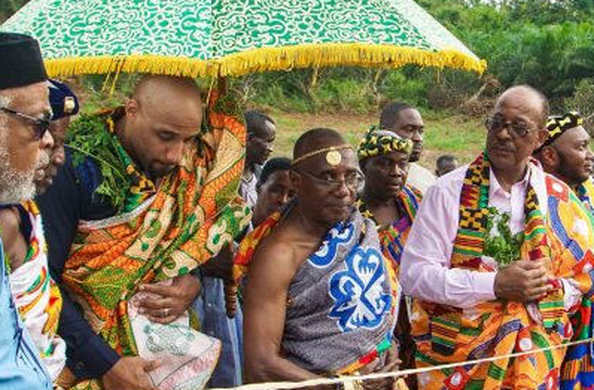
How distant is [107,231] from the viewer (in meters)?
3.06

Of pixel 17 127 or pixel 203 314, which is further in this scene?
pixel 203 314

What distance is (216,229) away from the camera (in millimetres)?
3246

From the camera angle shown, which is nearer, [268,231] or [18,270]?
[18,270]

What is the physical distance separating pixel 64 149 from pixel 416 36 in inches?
50.9

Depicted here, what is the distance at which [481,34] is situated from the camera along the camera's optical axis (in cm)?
2677

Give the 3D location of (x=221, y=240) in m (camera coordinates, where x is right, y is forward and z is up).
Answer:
(-0.28, 3.26, -0.17)

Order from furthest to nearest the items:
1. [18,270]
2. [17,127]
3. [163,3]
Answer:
[163,3] > [18,270] > [17,127]

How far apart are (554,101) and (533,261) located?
2082cm

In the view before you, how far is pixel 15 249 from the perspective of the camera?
8.38 ft

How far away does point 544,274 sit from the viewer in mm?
3516

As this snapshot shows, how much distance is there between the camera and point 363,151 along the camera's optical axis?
4.30 metres

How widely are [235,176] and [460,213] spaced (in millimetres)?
1103

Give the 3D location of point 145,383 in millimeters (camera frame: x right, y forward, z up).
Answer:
(-523, 2986, -654)

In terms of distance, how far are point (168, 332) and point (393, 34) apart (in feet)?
4.44

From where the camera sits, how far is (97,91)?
18210 millimetres

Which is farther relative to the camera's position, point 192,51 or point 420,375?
point 420,375

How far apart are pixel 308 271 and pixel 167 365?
62 centimetres

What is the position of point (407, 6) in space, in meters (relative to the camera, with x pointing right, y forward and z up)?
(0.42, 3.24, 0.72)

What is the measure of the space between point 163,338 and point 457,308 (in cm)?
133

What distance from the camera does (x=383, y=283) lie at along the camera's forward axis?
3359 mm

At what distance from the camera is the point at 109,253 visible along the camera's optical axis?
9.98 feet

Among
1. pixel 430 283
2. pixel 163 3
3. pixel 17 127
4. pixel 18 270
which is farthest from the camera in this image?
pixel 430 283
